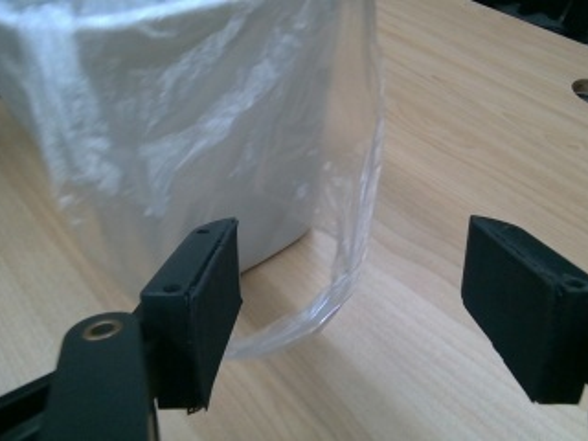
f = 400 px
Work out which of point <548, 315> and point <429, 138> is closer to the camera. Reply in plain English.
Answer:
Point <548, 315> is in front.
What's the depth of point <403, 124> in this frame? Reply in plain English.
Answer:
Roughly 324 millimeters.
Identify whichever of point <427, 395> and point <535, 296> lies farther from the camera. Reply in plain English.
Answer:
Looks like point <427, 395>.
Checking: how far is point <50, 368> from my camera right now? Reply in plain English.
Answer:
About 203 millimeters.
